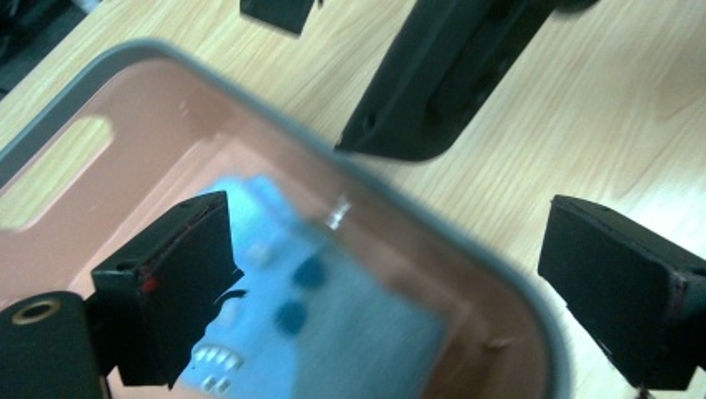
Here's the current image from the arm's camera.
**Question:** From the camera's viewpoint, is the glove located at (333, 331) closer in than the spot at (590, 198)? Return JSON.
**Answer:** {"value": true}

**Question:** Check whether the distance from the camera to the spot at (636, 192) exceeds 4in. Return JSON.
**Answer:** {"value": true}

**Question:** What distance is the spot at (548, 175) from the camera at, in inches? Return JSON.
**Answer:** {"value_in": 9}

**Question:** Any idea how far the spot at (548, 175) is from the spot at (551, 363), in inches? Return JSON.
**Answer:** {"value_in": 5}

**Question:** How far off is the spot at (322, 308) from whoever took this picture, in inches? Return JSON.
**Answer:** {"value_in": 6}

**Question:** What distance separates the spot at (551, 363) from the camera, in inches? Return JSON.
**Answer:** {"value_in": 4}

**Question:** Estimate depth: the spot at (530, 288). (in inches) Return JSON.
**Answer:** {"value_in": 5}

